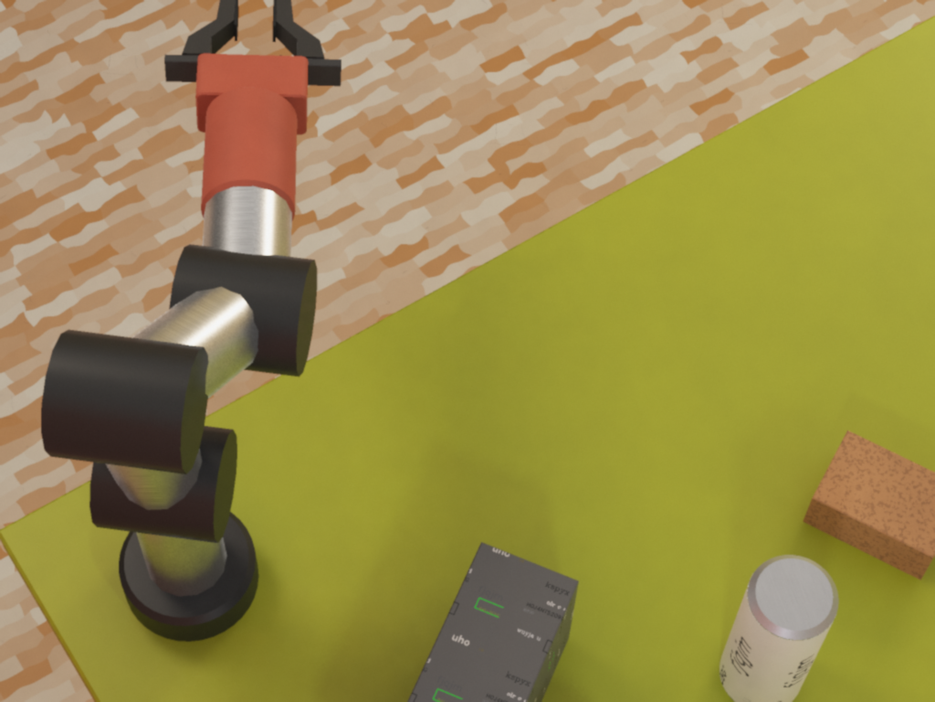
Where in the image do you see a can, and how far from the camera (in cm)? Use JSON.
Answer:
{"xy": [778, 630], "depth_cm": 113.1}

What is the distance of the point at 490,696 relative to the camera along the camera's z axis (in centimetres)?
114.7

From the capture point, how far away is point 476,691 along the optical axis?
45.20 inches

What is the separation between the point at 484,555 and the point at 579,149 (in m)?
1.192

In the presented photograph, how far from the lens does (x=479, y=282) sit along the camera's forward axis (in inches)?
55.01

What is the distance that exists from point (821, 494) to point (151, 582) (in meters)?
0.435

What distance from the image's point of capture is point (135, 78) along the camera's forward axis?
2358 millimetres

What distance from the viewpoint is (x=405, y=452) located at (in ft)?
4.364

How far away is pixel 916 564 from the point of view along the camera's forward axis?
1.277 m

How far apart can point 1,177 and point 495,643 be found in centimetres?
130.7

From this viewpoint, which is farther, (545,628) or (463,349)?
(463,349)

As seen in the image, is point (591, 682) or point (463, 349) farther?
point (463, 349)

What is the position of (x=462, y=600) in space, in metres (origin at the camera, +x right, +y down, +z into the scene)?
(-0.003, 0.149, 1.176)

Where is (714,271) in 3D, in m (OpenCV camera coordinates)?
(0.177, -0.057, 1.406)

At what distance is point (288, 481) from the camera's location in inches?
51.89

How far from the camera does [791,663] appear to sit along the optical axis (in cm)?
116.4

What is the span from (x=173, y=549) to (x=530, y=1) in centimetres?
139.0

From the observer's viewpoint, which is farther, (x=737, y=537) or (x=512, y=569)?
(x=737, y=537)
